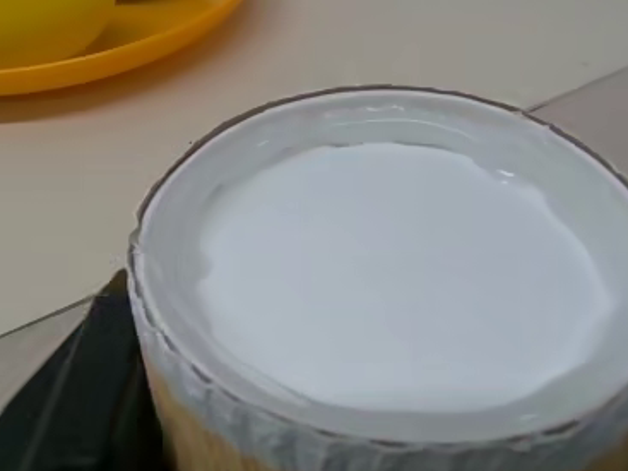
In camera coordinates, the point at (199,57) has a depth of 272 mm.
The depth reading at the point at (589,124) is 250 mm.
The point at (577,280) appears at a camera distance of 65 mm.
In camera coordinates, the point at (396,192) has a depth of 71 mm.
